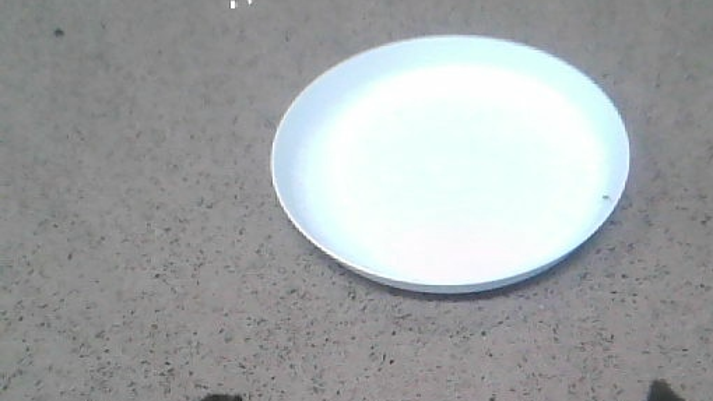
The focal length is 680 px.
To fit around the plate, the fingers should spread 181 mm.
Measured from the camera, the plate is 375 mm away.
